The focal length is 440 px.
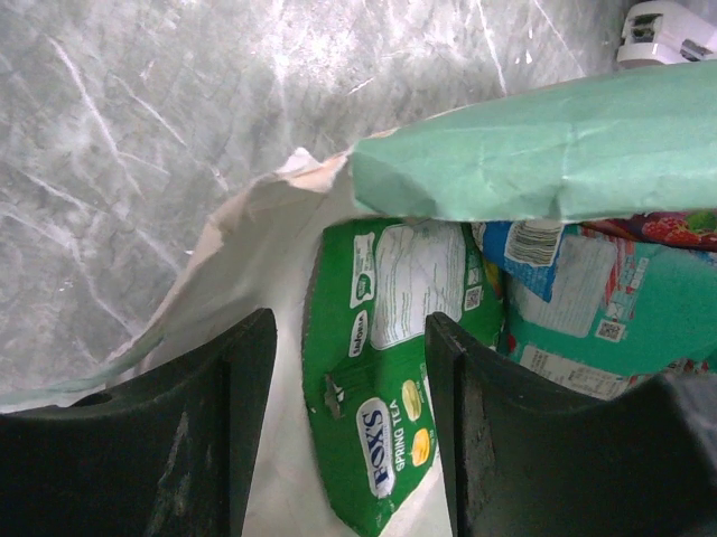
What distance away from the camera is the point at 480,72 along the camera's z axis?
24.1cm

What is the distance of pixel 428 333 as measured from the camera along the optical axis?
14.0cm

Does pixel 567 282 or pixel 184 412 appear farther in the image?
pixel 567 282

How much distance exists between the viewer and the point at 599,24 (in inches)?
11.33

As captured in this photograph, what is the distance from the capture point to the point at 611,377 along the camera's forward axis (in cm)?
24.6

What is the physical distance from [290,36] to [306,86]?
0.79 inches

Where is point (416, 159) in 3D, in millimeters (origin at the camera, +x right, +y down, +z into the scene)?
(12, -25, 105)

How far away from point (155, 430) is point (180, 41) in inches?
5.62

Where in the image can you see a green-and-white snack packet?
[387, 369]

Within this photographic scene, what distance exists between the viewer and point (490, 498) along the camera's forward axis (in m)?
0.076

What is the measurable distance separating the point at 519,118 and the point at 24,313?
0.173 m

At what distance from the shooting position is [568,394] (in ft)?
0.253

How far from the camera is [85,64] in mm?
143

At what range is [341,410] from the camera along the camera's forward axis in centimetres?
19.9

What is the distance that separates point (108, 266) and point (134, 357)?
0.037m

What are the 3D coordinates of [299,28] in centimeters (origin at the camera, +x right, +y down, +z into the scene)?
(-2.7, -9.7, 17.8)

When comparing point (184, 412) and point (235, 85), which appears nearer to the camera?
point (184, 412)

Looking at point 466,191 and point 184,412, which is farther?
point 466,191
